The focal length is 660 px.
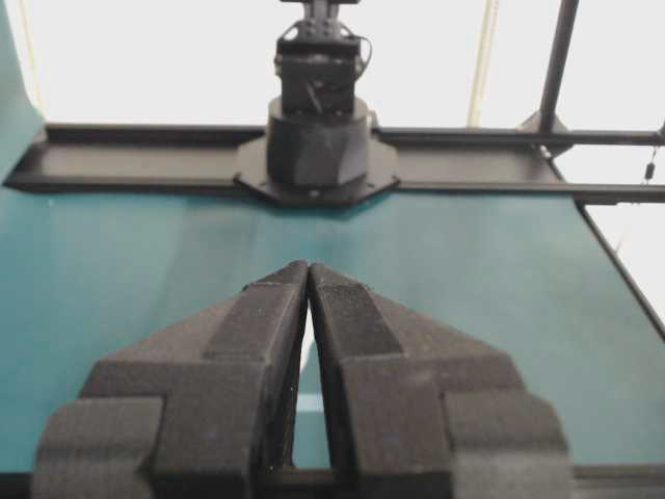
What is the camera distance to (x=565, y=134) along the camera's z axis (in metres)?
0.952

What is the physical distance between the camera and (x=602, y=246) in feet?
2.303

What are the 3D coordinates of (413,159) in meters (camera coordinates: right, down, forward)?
(0.125, -0.115, 0.891)

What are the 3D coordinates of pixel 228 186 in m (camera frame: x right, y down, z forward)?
(-0.113, -0.072, 0.808)

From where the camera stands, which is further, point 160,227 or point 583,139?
point 583,139

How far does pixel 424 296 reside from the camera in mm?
631

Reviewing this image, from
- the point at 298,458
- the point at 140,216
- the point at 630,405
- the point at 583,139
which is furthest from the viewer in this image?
the point at 583,139

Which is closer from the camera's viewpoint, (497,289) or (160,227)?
(497,289)

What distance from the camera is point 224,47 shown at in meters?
1.296

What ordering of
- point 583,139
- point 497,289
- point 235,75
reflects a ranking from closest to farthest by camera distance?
1. point 497,289
2. point 583,139
3. point 235,75

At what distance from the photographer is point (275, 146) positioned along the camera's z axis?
77.9 cm

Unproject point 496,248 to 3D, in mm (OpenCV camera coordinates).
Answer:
(186, 4, 701)

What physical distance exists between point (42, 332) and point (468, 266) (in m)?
0.411

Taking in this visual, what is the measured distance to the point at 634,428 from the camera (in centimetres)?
49.3

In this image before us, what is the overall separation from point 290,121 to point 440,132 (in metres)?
0.282

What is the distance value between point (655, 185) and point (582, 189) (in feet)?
0.306

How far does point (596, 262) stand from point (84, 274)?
52.1cm

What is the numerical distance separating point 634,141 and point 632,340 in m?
0.468

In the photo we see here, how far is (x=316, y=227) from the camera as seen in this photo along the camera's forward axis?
742 mm

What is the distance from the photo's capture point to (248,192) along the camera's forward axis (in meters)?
0.800

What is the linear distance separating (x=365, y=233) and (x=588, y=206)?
0.284 m

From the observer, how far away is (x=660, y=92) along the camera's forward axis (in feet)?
4.311

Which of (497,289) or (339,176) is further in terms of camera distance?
(339,176)
